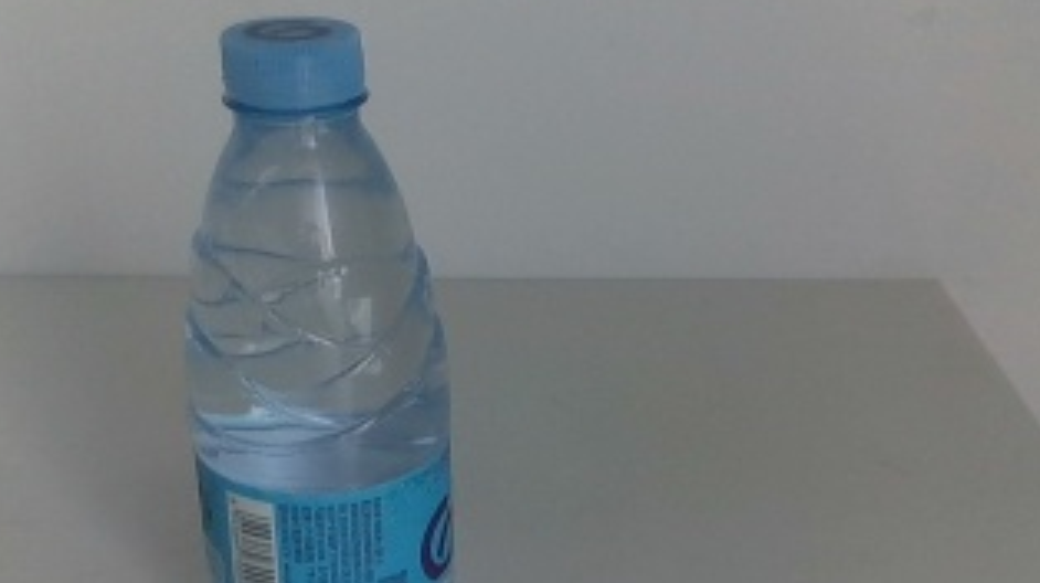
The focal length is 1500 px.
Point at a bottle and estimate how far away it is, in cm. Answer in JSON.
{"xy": [312, 326], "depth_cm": 35.2}
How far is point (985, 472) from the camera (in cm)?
52.9
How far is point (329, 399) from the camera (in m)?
0.36
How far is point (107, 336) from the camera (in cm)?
60.3
